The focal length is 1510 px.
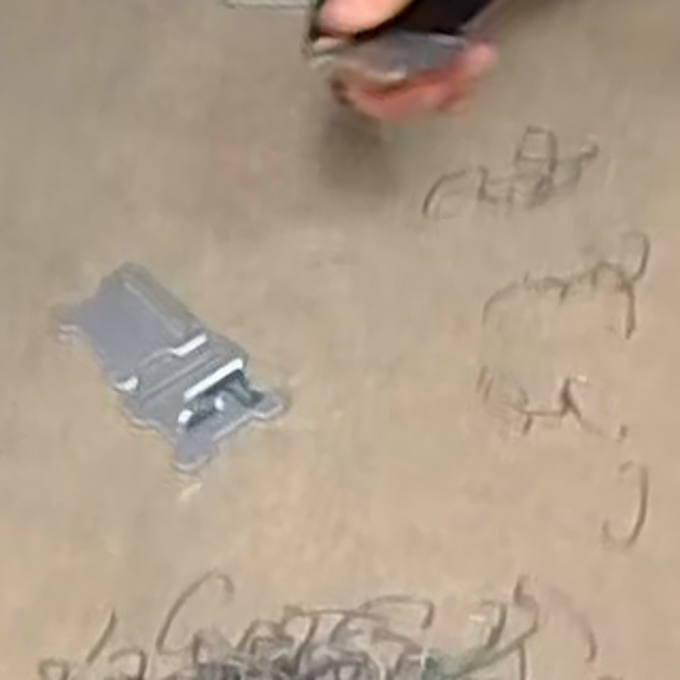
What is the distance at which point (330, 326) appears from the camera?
1.984ft

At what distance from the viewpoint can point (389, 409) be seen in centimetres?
57.1

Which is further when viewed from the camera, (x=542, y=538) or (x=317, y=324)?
(x=317, y=324)

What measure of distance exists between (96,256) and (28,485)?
10.8cm

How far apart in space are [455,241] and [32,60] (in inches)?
8.27

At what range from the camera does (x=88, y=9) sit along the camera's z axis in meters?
0.71

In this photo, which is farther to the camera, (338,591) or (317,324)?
(317,324)

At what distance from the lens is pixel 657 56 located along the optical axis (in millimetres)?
708

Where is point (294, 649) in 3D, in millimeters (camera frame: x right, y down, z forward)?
(-15, 104, 510)

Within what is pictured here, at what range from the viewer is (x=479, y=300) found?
2.015 feet

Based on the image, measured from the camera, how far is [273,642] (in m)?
0.51

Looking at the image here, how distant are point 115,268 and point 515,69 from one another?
0.701 feet

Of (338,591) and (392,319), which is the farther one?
(392,319)

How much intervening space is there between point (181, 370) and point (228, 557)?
8.5cm

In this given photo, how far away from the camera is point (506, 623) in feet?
1.72

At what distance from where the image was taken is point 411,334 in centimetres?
60.0

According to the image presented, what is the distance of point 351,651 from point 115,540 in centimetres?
9.4

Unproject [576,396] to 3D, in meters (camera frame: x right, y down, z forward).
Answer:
(0.092, 0.022, 0.586)

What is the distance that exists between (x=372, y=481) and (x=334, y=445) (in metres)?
0.02

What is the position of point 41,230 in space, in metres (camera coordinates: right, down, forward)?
(-0.122, -0.045, 0.617)

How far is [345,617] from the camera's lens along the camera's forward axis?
20.55 inches
